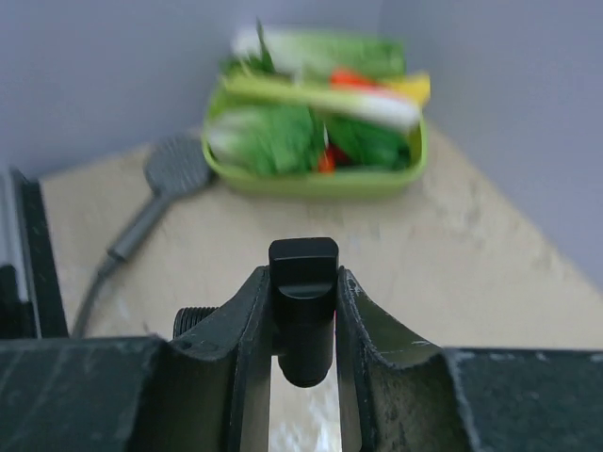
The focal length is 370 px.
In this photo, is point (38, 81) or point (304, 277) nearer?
point (304, 277)

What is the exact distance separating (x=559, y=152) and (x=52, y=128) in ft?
2.62

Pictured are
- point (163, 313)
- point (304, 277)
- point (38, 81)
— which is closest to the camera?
point (304, 277)

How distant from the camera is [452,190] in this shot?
2.112 feet

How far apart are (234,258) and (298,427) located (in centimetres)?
24.8

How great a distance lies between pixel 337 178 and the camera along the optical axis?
54.7cm

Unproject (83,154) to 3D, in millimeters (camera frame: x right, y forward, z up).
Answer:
(-411, 669, 140)

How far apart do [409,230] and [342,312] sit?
514 millimetres

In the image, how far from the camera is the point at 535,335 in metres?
0.51

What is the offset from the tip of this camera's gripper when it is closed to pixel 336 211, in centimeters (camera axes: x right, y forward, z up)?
(4.7, 46.2, 5.1)

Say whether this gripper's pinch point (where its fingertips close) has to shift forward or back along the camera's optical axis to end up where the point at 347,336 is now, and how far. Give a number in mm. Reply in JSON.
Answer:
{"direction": "back", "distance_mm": 58}

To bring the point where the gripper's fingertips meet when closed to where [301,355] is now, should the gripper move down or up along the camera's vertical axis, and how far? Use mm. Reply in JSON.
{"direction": "down", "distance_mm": 30}

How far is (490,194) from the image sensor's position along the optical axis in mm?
643

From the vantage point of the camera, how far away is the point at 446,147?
0.70 m

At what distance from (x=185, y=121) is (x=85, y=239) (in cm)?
29.3

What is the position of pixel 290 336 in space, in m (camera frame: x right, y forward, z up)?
(-0.007, 0.140, -0.040)

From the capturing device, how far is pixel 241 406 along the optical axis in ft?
0.22

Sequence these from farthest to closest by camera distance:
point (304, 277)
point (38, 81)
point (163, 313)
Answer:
point (38, 81), point (163, 313), point (304, 277)

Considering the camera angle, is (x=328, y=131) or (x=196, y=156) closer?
(x=328, y=131)

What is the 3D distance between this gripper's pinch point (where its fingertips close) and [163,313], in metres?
0.42

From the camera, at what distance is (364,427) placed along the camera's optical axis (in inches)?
2.68

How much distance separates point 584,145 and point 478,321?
0.28 metres

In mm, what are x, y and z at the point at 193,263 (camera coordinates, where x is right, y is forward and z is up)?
(-172, 552, -47)

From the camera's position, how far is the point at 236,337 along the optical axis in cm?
8.1

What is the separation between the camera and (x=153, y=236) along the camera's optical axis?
575 millimetres

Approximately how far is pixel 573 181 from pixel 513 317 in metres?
0.22

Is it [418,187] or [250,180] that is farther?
[418,187]
